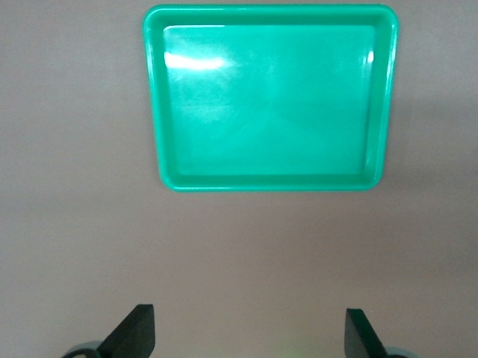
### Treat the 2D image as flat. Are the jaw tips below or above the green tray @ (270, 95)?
below

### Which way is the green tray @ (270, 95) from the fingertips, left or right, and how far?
0.010 m right

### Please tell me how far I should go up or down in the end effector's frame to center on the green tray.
0.193 m up

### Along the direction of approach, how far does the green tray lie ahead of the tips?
0.329 m

